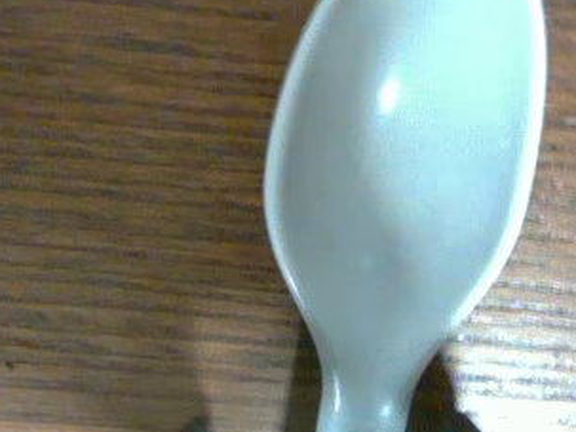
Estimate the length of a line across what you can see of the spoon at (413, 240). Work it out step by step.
True size ≈ 3.2 cm
Endpoints: (266, 216), (508, 256)
Apparent size = √((508 − 266)² + (256 − 216)²) = 245 px
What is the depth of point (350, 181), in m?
0.075
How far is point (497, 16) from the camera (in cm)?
7.0
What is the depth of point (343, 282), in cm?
7.8
